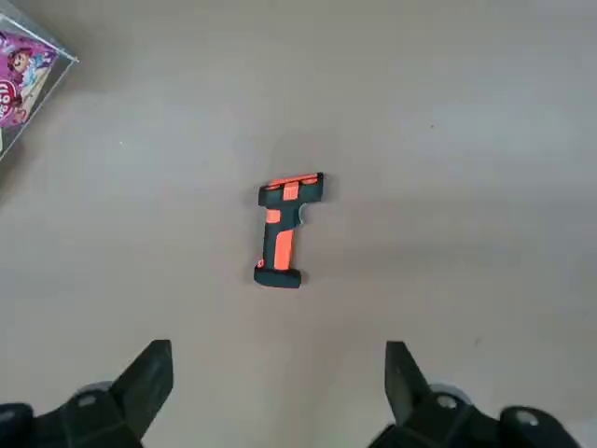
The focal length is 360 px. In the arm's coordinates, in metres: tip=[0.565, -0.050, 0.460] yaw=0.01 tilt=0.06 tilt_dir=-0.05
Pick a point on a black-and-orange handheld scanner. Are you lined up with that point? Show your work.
Black-and-orange handheld scanner: pixel (283, 196)
Spot straight below the gripper: (284, 226)
Gap right in the picture: about -0.002 m
Gap up in the picture: about 0.049 m
Picture right, in the arm's axes = (cos(yaw), sin(yaw)) = (cos(0.01), sin(0.01)) = (1.000, 0.010)
Picture up, in the arm's axes = (-sin(yaw), cos(yaw)) = (-0.010, 1.000)
Move = gap right * picture right + gap up * picture up = -0.002 * (1.000, 0.010) + 0.049 * (-0.010, 1.000) = (-0.002, 0.049) m
New position = tip + move = (0.565, -0.050) + (-0.002, 0.049) = (0.563, -0.001) m
Distance to move = sqrt((-0.002)^2 + 0.049^2) = 0.049 m
Lined up (within 0.02 m)? 0.049 >= 0.02, so no
